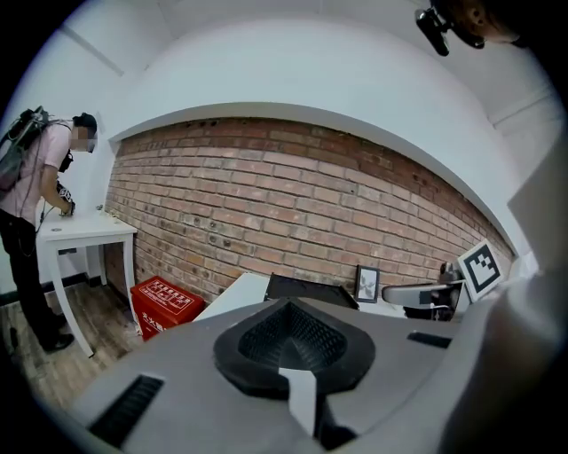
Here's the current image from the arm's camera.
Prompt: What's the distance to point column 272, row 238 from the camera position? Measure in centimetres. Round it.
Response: about 55 cm

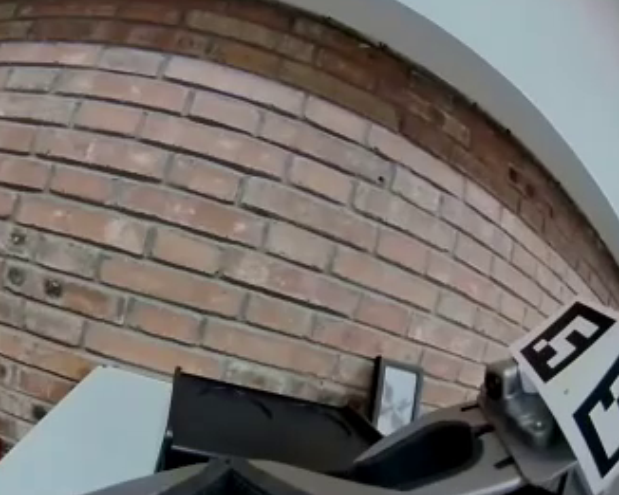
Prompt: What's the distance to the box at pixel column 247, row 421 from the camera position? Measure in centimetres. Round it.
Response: about 24 cm

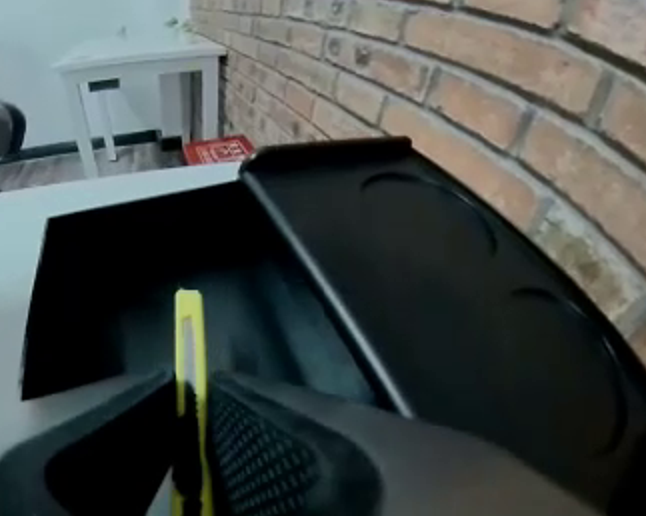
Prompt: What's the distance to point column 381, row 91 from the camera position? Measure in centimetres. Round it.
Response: about 40 cm

